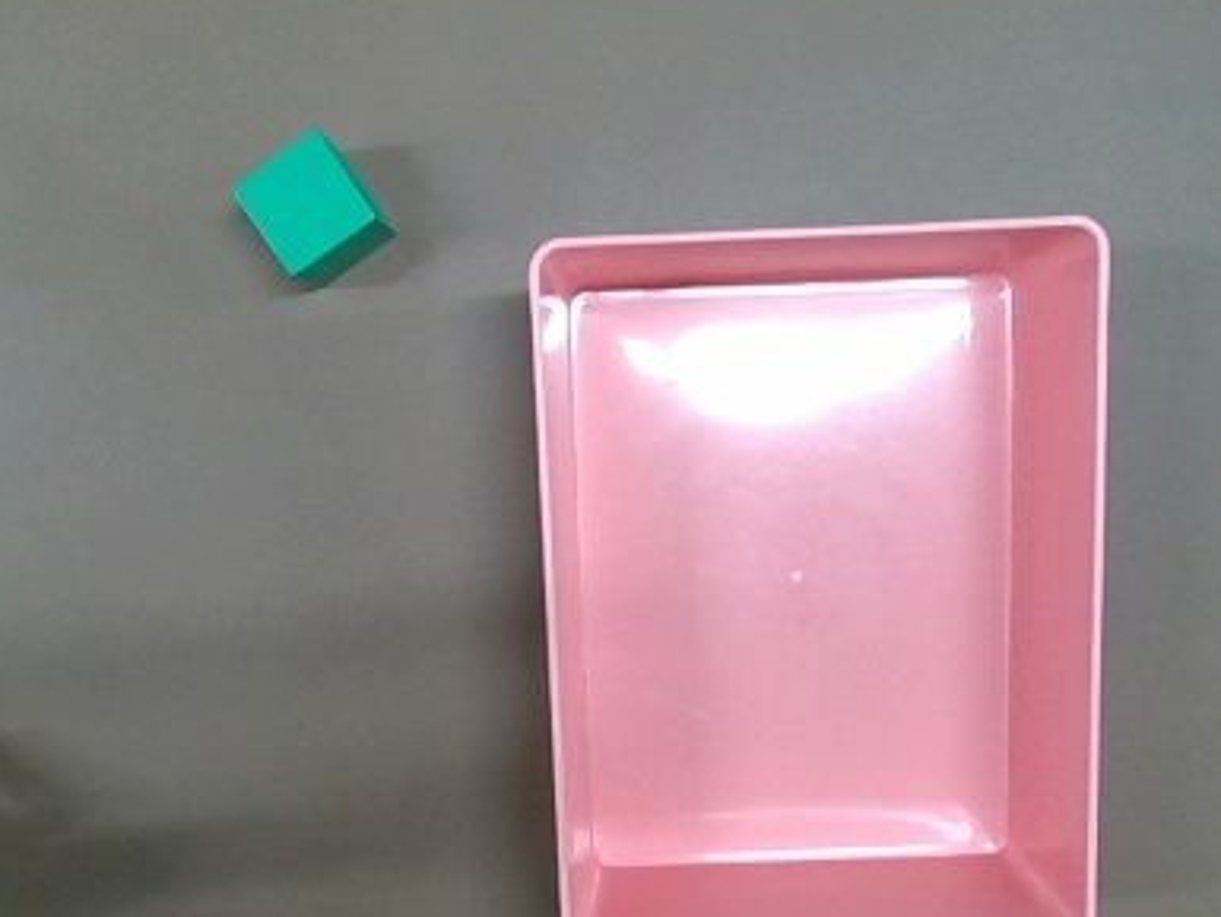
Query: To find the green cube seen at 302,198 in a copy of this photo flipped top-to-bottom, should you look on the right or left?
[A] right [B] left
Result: [B] left
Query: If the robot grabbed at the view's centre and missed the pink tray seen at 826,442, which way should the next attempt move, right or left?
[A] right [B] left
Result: [A] right
